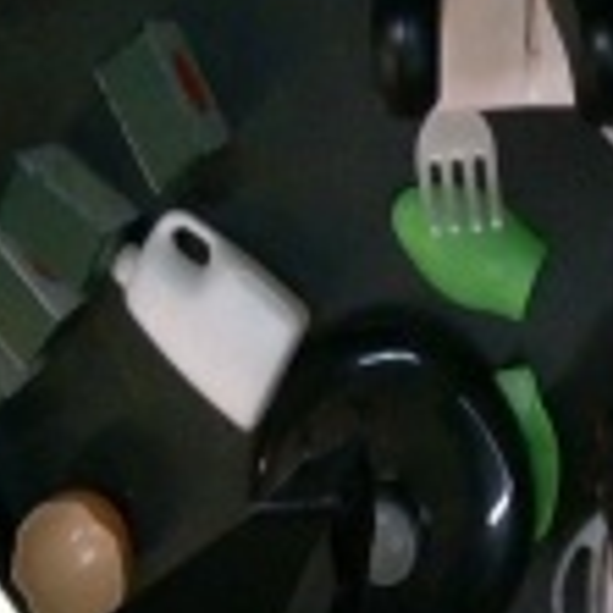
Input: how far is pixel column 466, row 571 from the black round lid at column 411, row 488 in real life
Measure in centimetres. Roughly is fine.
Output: 3 cm.
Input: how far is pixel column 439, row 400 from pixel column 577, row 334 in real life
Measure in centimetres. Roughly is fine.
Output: 5 cm.
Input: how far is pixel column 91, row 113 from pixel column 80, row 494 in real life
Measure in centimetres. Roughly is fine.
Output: 11 cm.
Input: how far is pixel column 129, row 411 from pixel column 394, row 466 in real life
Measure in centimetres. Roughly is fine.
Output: 11 cm.
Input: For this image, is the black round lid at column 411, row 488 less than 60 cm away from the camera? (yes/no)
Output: Yes.
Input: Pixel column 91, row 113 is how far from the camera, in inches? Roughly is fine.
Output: 14 in.
